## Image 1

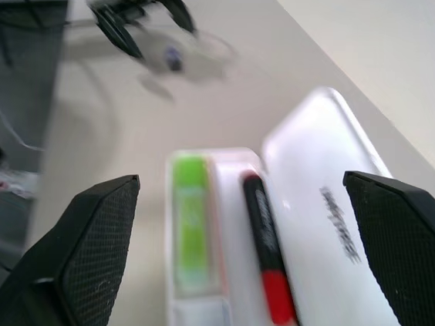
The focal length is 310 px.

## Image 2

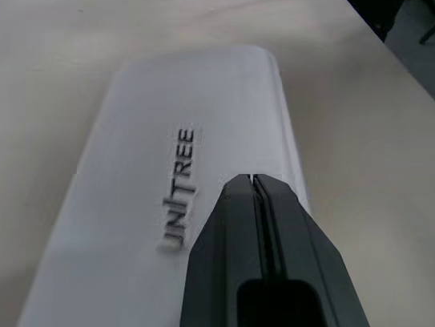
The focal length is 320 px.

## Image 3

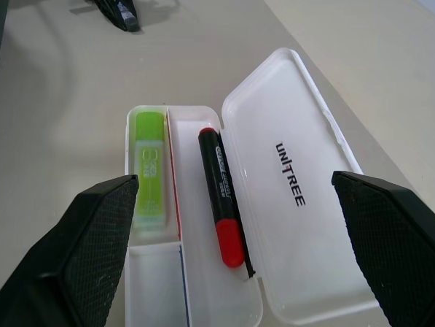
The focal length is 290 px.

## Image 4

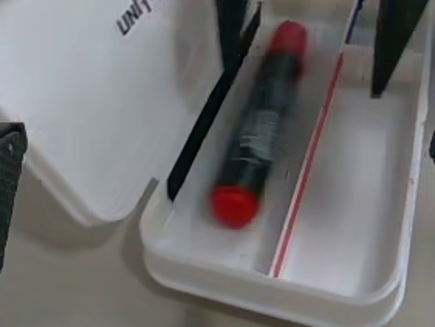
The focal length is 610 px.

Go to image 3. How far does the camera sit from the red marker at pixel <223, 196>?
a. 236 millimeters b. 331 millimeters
a. 236 millimeters
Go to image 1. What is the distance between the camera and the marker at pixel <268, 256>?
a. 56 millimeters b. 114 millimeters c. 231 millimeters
c. 231 millimeters
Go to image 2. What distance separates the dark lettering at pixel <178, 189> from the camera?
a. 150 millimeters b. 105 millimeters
b. 105 millimeters
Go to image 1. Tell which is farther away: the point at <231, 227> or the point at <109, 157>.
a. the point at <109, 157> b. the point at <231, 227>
a. the point at <109, 157>
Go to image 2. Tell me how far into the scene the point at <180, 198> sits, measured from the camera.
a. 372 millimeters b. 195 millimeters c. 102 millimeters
c. 102 millimeters
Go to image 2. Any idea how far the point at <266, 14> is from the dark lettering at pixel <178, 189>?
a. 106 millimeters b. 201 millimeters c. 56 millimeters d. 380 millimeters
b. 201 millimeters
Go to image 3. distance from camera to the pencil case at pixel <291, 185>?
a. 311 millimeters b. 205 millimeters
b. 205 millimeters
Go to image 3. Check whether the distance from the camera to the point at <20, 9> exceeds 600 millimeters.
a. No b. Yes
a. No
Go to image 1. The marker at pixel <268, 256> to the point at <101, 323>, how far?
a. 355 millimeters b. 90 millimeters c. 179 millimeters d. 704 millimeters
c. 179 millimeters
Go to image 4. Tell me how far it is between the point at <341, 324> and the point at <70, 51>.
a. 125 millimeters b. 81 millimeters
a. 125 millimeters
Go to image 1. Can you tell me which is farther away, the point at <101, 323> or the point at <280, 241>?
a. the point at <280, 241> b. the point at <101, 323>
a. the point at <280, 241>
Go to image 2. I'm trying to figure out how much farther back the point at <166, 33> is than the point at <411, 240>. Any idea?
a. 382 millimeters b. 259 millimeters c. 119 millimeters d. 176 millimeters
c. 119 millimeters
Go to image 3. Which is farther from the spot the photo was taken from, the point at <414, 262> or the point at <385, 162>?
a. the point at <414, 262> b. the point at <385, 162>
b. the point at <385, 162>
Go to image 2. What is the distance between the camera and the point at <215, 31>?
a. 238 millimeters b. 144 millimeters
a. 238 millimeters
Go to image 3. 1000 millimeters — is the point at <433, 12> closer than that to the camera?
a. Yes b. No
a. Yes
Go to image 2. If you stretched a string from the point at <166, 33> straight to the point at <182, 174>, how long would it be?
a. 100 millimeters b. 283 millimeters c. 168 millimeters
c. 168 millimeters
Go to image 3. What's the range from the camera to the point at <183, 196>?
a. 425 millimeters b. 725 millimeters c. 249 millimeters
c. 249 millimeters
